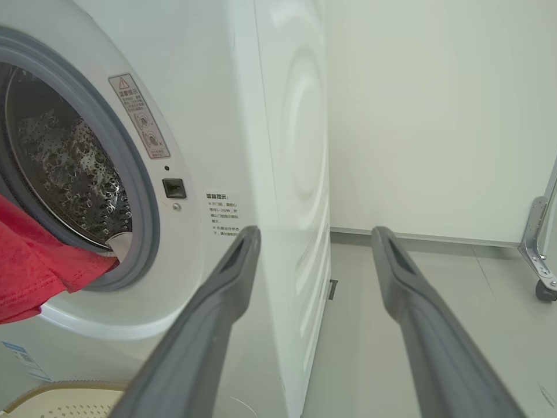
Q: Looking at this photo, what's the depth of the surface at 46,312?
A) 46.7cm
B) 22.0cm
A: A
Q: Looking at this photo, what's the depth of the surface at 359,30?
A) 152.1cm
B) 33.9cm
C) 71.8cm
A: C
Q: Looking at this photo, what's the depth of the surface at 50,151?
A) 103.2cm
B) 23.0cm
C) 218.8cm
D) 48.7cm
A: D
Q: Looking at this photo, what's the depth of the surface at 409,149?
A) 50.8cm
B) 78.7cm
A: B
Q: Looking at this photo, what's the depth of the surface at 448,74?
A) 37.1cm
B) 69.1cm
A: B
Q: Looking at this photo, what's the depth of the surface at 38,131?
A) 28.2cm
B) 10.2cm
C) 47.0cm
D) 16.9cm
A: C
